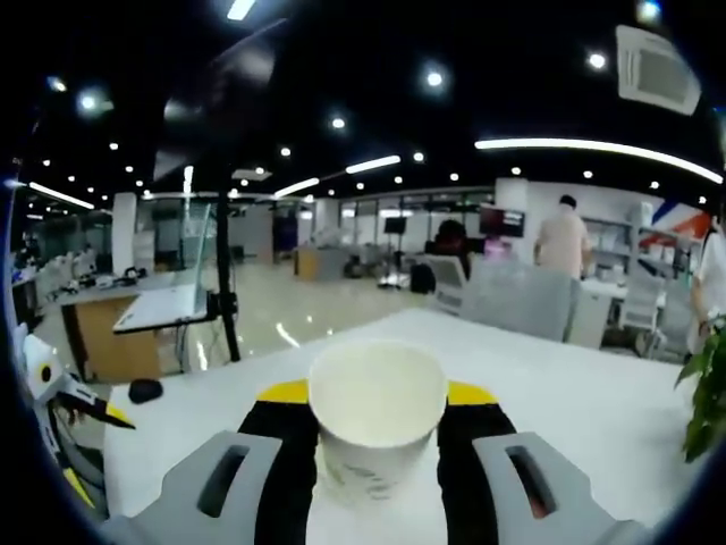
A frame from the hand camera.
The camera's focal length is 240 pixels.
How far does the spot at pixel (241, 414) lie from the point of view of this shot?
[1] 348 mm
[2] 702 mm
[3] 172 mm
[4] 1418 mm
[1] 348 mm
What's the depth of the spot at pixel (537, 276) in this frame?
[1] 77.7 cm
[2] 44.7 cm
[1] 77.7 cm
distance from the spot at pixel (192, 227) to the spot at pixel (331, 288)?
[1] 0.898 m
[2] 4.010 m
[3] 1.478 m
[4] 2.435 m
[2] 4.010 m
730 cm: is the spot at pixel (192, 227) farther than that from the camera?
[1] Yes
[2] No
[2] No
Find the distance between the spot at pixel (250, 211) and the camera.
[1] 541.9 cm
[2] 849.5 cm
[1] 541.9 cm
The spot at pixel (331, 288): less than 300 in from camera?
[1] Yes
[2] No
[1] Yes
